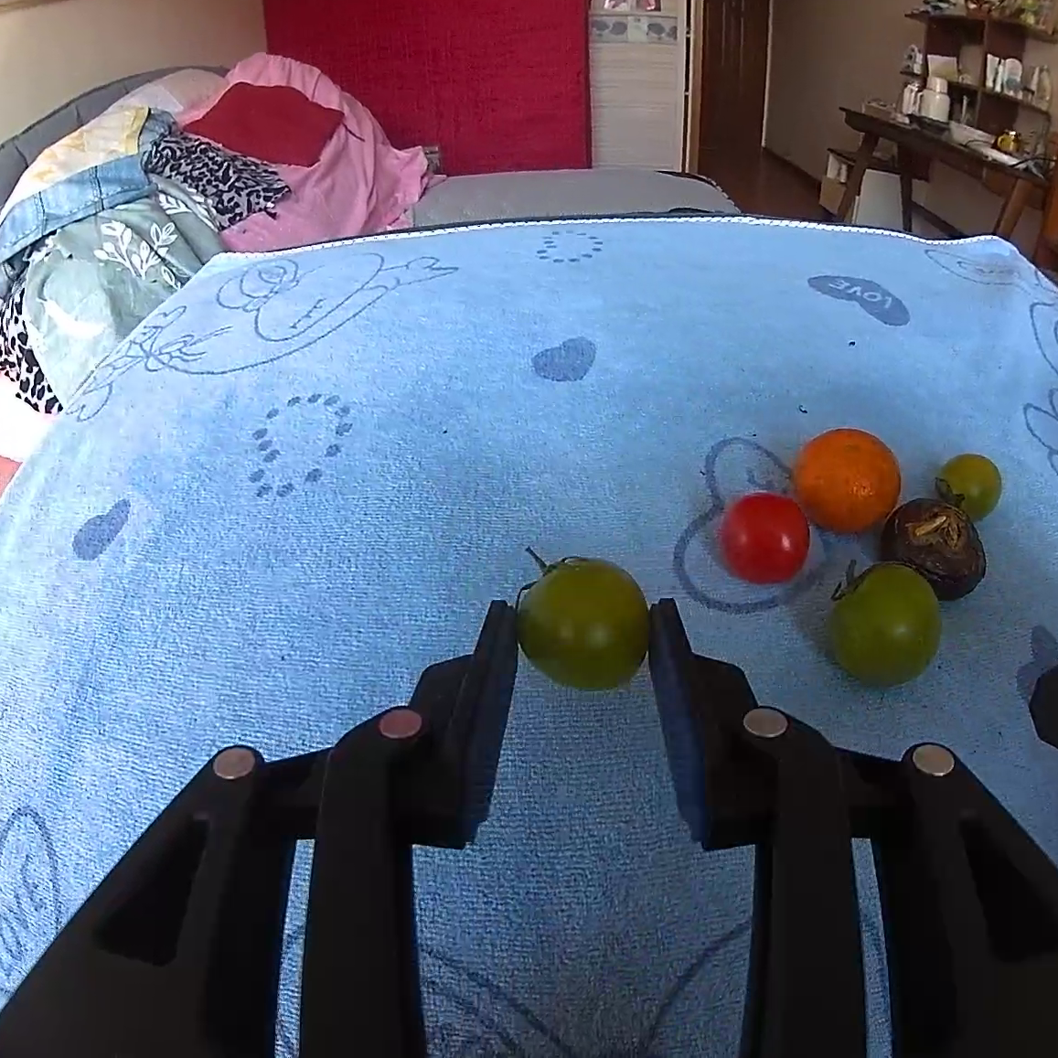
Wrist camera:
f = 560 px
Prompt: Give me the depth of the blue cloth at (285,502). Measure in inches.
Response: It's 7.7 in away.

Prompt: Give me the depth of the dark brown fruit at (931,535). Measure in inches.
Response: It's 6.3 in away.

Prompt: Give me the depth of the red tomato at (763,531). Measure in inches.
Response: It's 6.5 in away.

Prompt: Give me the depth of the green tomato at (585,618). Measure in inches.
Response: It's 4.5 in away.

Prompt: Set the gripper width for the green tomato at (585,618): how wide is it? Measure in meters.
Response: Close to 0.028 m.

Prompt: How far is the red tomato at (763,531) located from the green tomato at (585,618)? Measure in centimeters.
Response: Approximately 7.5 cm.

